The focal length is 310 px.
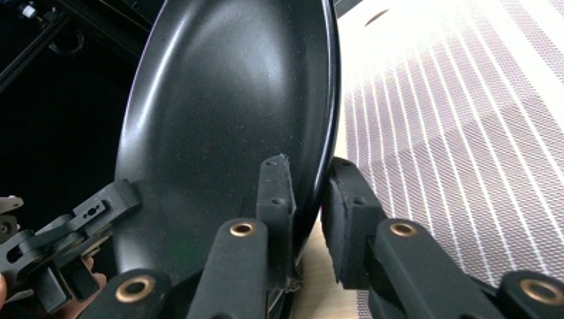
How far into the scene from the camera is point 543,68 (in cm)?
21.6

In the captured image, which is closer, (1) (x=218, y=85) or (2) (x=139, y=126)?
(1) (x=218, y=85)

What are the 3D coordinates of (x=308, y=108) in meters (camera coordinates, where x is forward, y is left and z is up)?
(0.120, -0.010, 0.020)

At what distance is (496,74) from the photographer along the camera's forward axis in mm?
239

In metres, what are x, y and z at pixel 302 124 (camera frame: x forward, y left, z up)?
(0.126, -0.008, 0.014)

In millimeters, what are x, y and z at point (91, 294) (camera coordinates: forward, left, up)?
(222, 140, -99)

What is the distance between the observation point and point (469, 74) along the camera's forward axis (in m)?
0.256

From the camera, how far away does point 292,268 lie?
0.260 ft

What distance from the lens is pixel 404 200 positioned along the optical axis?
241mm

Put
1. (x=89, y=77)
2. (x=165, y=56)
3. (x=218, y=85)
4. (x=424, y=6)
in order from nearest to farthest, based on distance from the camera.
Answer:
(x=218, y=85) < (x=165, y=56) < (x=424, y=6) < (x=89, y=77)

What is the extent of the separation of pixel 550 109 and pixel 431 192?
89 mm

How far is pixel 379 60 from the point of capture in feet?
1.149

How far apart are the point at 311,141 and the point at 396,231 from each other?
4.7cm

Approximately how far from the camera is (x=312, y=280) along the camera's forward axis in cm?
26.7

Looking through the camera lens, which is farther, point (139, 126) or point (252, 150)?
point (139, 126)

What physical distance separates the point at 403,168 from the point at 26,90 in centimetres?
156.2

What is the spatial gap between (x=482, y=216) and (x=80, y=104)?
1651 mm

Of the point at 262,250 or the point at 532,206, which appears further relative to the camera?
the point at 532,206

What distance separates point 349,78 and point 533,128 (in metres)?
0.207

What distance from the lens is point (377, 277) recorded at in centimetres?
7.1

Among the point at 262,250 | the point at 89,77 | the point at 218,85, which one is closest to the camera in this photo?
the point at 262,250

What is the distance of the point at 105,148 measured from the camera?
4.819 ft

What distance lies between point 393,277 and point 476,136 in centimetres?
20.7
